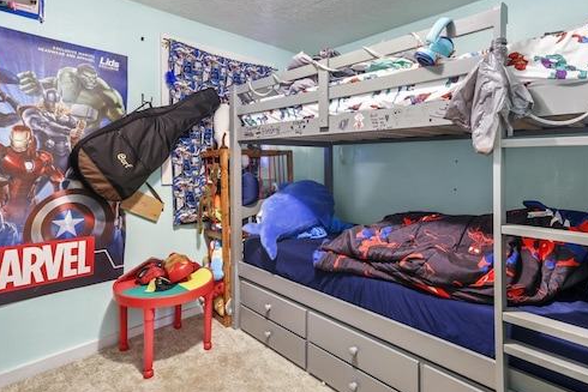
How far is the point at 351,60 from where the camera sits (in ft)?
5.72

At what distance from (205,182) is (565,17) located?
2788 millimetres

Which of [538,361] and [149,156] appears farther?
[149,156]

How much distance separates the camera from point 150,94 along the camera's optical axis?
2.52 metres

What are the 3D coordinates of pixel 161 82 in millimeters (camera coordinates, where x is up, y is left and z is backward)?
(908, 1047, -2557)

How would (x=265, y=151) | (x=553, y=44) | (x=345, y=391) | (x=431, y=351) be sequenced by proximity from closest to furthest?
(x=553, y=44) < (x=431, y=351) < (x=345, y=391) < (x=265, y=151)

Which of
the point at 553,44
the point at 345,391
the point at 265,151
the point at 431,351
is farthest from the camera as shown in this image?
the point at 265,151

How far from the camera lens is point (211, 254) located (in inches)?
113

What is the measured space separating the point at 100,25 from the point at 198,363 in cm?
240

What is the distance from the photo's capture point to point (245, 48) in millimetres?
3068

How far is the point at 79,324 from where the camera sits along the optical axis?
2332 mm

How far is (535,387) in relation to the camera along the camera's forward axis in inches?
51.0

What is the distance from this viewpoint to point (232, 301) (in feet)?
8.82

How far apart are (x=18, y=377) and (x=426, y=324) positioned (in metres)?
2.39

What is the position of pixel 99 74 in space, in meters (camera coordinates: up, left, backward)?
(0.85, 1.36, -2.26)

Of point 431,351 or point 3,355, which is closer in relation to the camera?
point 431,351

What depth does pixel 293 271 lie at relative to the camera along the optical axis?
7.25 feet

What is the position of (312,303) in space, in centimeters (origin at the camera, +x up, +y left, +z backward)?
(-66, -12, -209)

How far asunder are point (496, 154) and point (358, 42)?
7.50ft

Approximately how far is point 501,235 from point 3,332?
2.73 meters

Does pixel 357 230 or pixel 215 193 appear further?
pixel 215 193

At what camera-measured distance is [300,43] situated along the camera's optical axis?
324 cm

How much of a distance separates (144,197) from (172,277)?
0.67 metres
